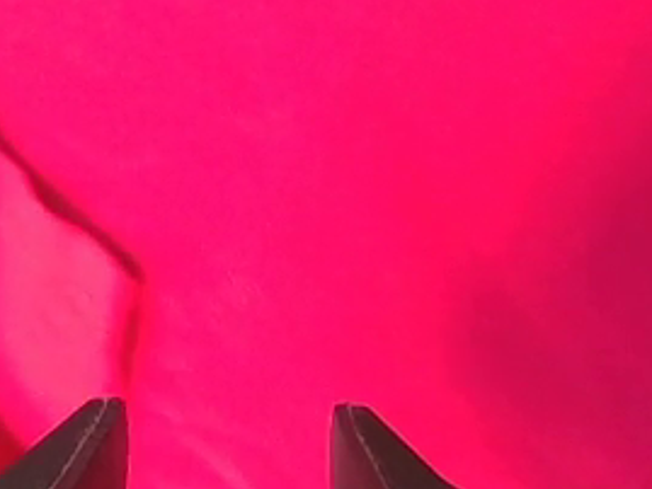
How distant is pixel column 98, row 223 from pixel column 282, row 252 in cm? Answer: 5.8 cm.
Relative to the camera, is pixel column 98, row 223 farther off than pixel column 648, row 403? Answer: Yep.
Find the depth of pixel column 410, row 228. Answer in cm. Answer: 17.3 cm.
Looking at this photo, would you say pixel column 529, row 146 is nearer to the camera than pixel column 146, row 187? Answer: Yep.
Checking: how far is pixel column 282, row 252 from my camera right now in cm? Answer: 19.1 cm.
Quick check: how far is pixel column 529, row 146 from pixel column 648, row 403 in cm? Answer: 4.5 cm.
Can you tell how far pixel column 485, row 470 is from the camera in cm? Answer: 16.5 cm.
How far off is pixel column 485, row 470 from pixel column 146, row 187 in cm? Answer: 10.0 cm.
